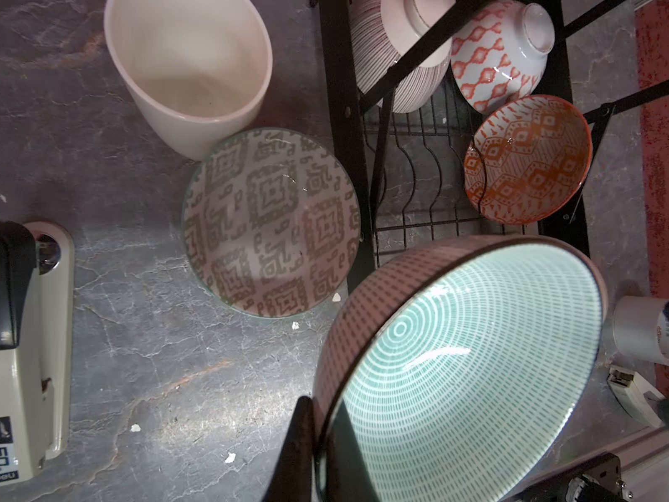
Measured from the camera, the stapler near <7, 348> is 5.8 in away.
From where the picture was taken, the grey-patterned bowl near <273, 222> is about 9.2 in away.
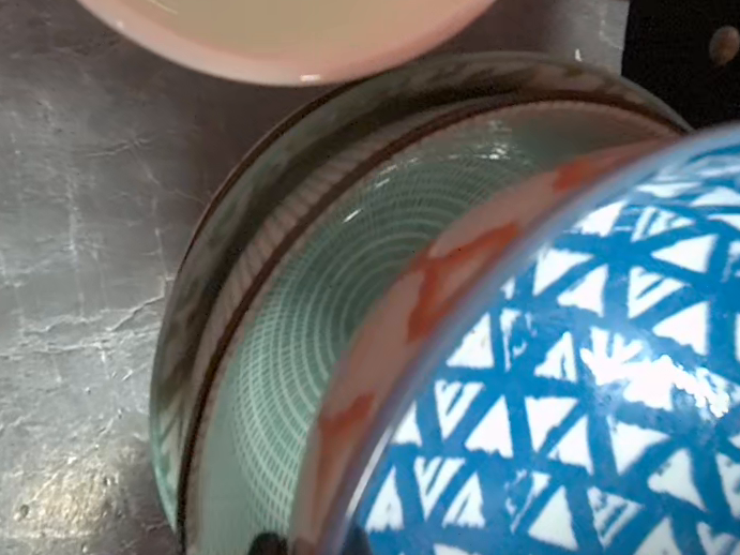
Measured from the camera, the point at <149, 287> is 7.6 in away.
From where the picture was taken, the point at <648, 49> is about 7.2 in away.
